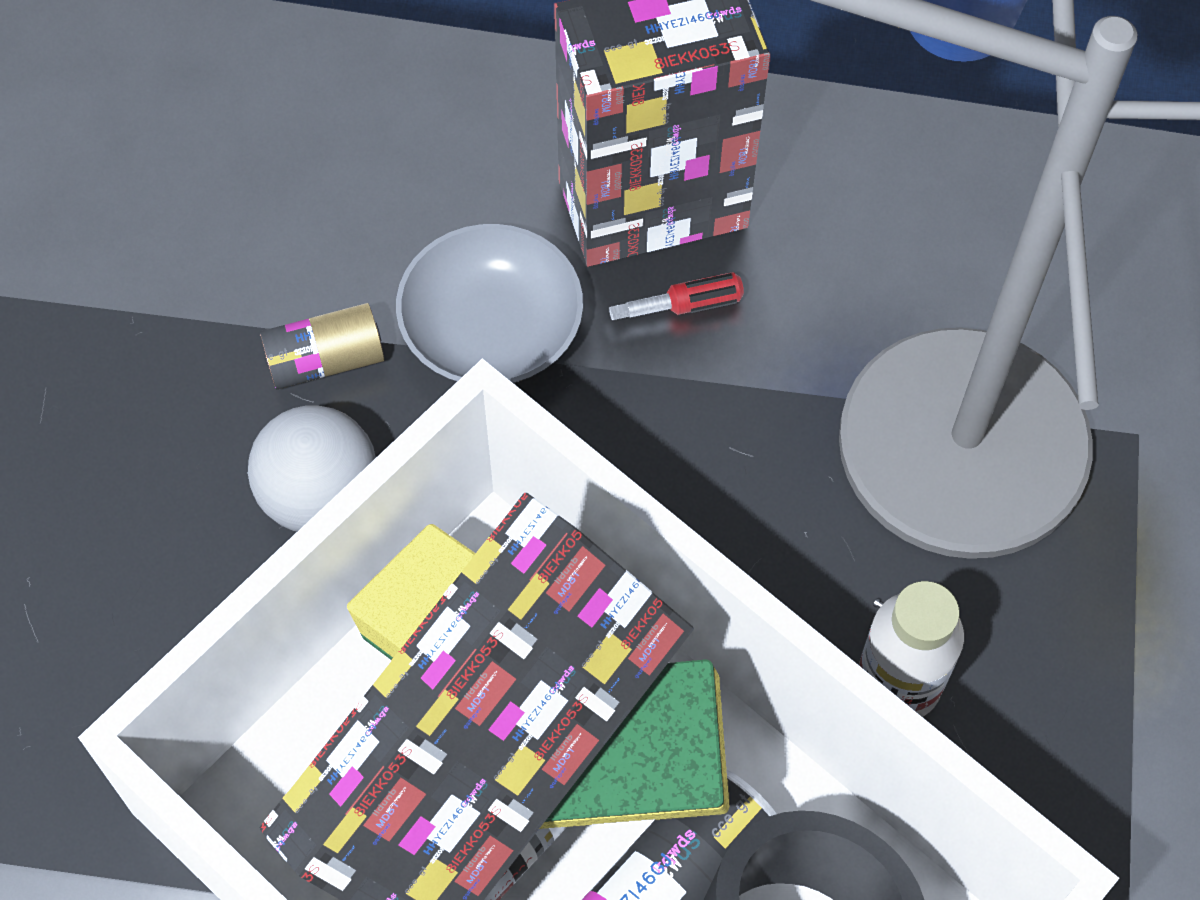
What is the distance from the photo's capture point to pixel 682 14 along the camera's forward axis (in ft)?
3.398

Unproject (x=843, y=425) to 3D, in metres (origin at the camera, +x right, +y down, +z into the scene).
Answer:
(0.131, -0.013, 1.098)

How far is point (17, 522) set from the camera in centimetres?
108.4

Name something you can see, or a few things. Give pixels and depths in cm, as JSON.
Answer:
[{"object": "box", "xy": [479, 719], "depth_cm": 84.5}, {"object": "ball", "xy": [306, 462], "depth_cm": 102.9}]

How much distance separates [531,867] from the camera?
3.282 feet

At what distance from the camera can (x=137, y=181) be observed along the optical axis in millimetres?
1183

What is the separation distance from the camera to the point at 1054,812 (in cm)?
101.7

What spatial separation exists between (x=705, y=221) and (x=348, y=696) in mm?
336

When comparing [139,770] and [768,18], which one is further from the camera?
[768,18]

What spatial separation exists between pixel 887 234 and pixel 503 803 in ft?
1.496

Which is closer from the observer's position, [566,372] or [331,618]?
[331,618]

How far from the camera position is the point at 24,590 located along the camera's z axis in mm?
1067

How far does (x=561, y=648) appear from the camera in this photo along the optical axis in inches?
33.70

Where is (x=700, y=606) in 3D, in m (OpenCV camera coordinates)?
(0.048, 0.075, 0.983)

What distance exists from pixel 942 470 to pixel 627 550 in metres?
0.192

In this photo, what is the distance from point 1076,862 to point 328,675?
0.386 metres

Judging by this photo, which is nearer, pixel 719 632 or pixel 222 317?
pixel 719 632

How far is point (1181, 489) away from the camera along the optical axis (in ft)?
3.605
